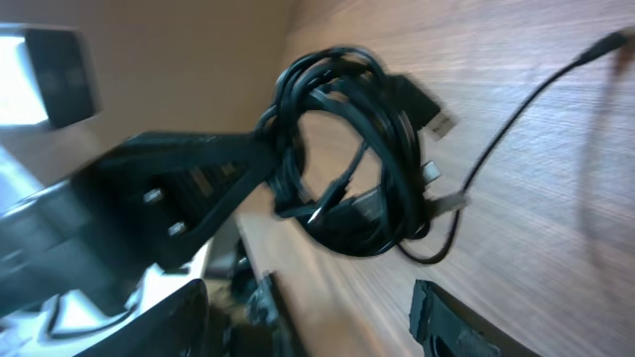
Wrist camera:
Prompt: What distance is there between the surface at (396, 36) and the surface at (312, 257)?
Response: 0.304m

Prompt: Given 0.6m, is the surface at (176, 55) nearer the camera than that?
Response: No

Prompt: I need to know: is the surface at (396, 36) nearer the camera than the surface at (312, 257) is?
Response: Yes

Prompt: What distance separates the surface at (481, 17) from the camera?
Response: 0.261m

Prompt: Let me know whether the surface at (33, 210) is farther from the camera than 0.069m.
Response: Yes

